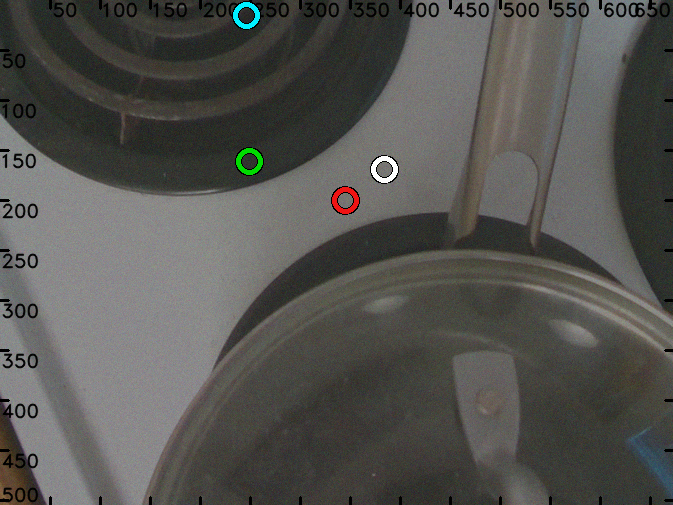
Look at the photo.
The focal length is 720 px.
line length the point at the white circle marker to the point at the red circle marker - 22 millimeters
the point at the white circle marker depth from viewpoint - 301 millimeters
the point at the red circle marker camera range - 298 millimeters
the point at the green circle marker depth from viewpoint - 297 millimeters
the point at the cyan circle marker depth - 304 millimeters
